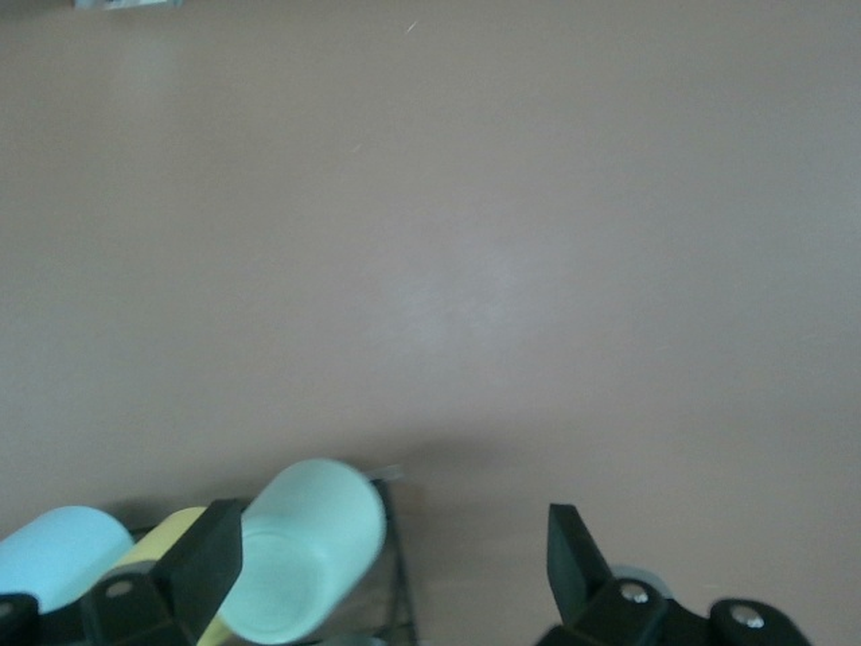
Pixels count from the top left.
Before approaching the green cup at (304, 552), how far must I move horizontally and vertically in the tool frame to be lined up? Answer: left by 0.05 meters, down by 0.05 meters
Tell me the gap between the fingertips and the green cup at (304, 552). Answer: 0.09 meters
